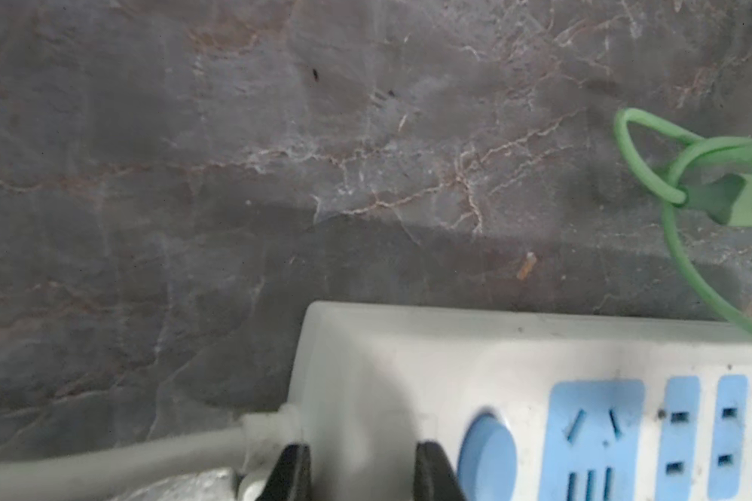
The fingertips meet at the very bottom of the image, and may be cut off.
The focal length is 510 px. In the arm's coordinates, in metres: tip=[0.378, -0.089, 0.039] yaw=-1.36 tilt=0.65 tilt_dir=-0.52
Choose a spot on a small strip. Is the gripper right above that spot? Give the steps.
Small strip: at (605, 346)
Where the gripper would land: (355, 478)
Error right in the image ≈ 0.067 m
Error up in the image ≈ 0.014 m
Image right, in the arm's axes = (cos(yaw), sin(yaw)) = (cos(-1.36), sin(-1.36)) = (0.209, -0.978)
Image up, in the arm's axes = (-sin(yaw), cos(yaw)) = (0.978, 0.209)
Move = error right × image right + error up × image up = 0.067 × (0.209, -0.978) + 0.014 × (0.978, 0.209) = (0.028, -0.063) m
New position = tip + move = (0.378, -0.089) + (0.028, -0.063) = (0.406, -0.152) m
Length of the move = √(0.028² + (-0.063)²) = 0.069 m
Lined up (within 0.02 m)? 0.069 ≥ 0.02, so no
